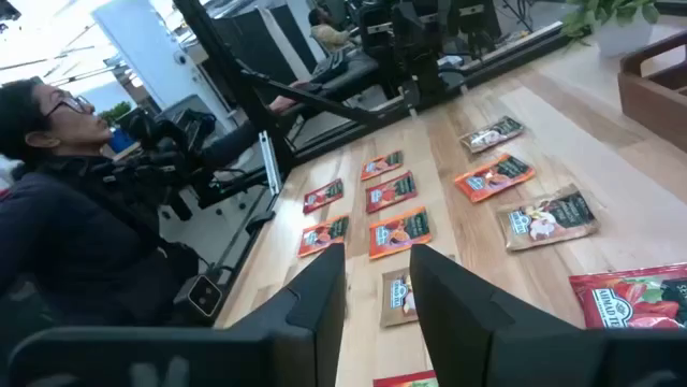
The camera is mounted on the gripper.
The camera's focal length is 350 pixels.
<question>Measure how far the red strawberry sachet located at (633, 299) is from the gripper's fingertips. I need it in cm. No need to be exact. Reply in plain English.</question>
<answer>roughly 22 cm</answer>
